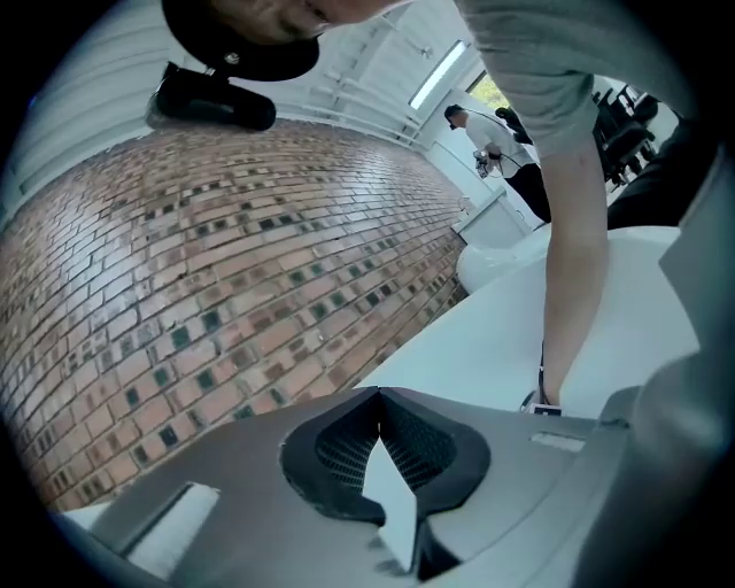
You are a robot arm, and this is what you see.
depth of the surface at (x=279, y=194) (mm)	605
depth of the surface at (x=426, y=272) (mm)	821
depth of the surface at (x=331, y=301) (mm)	517
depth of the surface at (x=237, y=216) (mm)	475
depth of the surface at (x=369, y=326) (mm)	540
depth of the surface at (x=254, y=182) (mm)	571
